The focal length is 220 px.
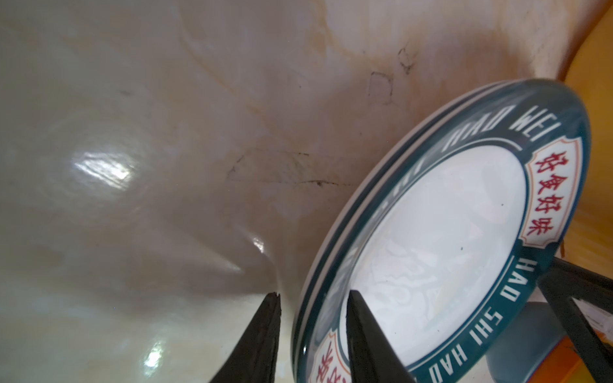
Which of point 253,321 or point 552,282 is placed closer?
point 253,321

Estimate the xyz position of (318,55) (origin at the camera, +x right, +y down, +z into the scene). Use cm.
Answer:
(0.4, -4.4, 7.4)

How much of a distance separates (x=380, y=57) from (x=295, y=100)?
0.124 feet

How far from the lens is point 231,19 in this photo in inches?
2.42

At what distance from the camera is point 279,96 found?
2.92 inches

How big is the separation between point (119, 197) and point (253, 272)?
5.5cm

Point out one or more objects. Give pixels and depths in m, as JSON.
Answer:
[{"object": "plate", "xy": [435, 232], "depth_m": 0.123}]

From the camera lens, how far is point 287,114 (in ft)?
0.254

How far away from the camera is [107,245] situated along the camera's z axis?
72 millimetres

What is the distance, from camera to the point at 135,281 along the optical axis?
0.079m

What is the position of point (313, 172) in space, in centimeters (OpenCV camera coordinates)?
(0.3, -0.8, 9.0)

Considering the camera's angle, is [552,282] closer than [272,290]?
No

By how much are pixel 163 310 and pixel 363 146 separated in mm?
101

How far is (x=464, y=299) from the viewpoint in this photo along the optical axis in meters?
0.168

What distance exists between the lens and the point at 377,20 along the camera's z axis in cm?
7.7

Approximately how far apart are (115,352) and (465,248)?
188 mm

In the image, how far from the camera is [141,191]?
2.73 inches

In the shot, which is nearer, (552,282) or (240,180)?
(240,180)
